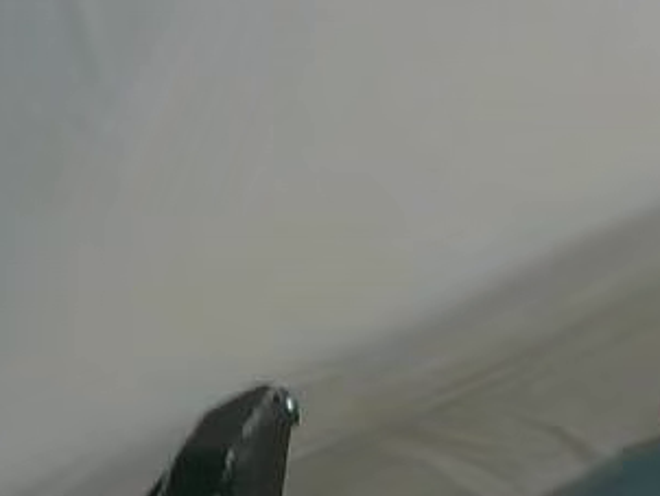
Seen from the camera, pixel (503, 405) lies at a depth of 41cm.
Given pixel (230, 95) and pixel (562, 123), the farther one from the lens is pixel (230, 95).
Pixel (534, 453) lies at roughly 45cm from the camera.
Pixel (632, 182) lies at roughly 37cm from the camera.
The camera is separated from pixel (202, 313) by 40cm.
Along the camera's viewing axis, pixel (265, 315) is 39cm out.
